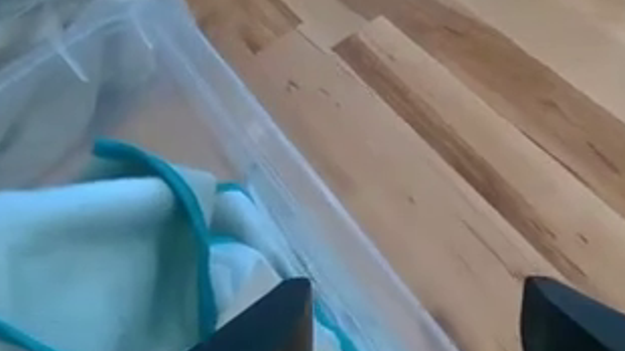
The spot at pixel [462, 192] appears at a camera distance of 36.2 centimetres.
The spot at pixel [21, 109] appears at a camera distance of 30.1 centimetres.
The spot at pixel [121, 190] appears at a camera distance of 23.4 centimetres.
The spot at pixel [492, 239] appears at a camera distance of 33.9 centimetres.
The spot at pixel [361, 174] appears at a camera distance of 39.3 centimetres.
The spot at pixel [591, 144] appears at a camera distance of 35.2 centimetres.
